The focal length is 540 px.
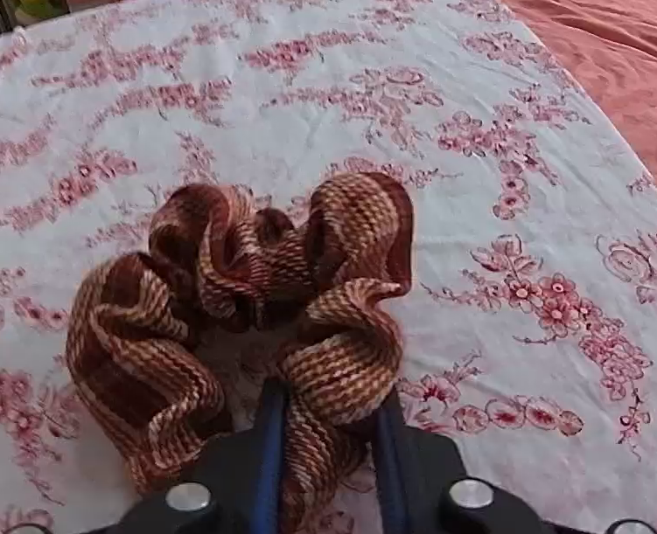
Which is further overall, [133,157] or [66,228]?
[133,157]

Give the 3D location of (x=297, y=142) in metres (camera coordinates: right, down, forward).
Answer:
(-0.012, -0.048, 0.202)

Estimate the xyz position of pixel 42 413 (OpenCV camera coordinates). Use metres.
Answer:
(-0.081, 0.042, 0.133)

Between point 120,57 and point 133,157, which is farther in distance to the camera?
point 120,57

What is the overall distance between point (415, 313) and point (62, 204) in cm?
13.8

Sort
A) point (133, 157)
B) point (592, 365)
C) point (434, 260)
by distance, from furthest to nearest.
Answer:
point (133, 157) → point (434, 260) → point (592, 365)

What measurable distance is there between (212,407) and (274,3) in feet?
0.86

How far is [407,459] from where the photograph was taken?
89 mm

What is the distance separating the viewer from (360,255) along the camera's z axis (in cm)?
12.2

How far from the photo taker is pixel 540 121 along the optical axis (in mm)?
207

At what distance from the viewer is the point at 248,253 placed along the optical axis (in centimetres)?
12.4

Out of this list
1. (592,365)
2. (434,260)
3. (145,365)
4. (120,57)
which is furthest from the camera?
(120,57)

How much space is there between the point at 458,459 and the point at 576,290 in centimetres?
8.4

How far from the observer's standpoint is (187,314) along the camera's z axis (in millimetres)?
128

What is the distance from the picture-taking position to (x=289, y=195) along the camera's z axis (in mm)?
183

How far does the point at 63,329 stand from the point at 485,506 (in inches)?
5.24

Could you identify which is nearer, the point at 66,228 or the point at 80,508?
the point at 80,508

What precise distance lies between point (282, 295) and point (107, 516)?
0.07 m

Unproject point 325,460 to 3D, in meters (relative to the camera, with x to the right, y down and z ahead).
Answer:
(-0.001, 0.039, 0.103)

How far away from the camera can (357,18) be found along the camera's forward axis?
0.902 ft

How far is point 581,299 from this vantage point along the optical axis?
0.15 metres

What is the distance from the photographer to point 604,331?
0.14 meters

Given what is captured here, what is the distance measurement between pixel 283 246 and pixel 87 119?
15.5 cm
